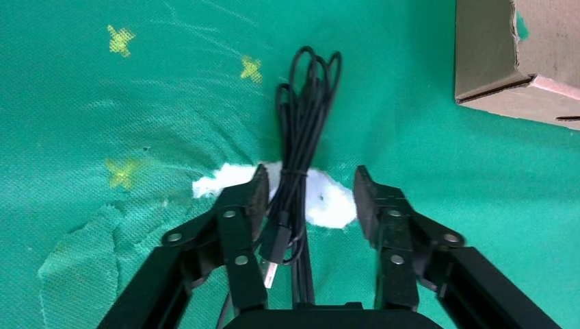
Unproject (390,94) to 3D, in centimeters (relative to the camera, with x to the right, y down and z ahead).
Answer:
(7.2, -5.3, 21.8)

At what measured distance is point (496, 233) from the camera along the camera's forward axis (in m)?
0.240

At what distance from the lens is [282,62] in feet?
0.646

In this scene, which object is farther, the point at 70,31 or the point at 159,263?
the point at 70,31

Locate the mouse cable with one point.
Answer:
(301,129)

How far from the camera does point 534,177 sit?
0.833ft

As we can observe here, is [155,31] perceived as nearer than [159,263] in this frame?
No

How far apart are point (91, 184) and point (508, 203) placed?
0.991 ft

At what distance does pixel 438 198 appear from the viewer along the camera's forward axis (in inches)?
8.90

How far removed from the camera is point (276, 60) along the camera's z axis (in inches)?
7.71

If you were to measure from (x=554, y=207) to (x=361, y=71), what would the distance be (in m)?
0.213

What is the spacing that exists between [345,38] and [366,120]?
60mm

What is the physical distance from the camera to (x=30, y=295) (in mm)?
156

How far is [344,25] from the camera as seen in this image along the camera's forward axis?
211 millimetres

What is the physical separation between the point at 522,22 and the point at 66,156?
0.364m

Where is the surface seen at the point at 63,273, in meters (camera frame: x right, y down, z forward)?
(-0.123, 0.057, 0.159)

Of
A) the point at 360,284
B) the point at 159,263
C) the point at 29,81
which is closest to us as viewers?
the point at 159,263

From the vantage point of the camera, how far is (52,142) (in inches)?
6.32
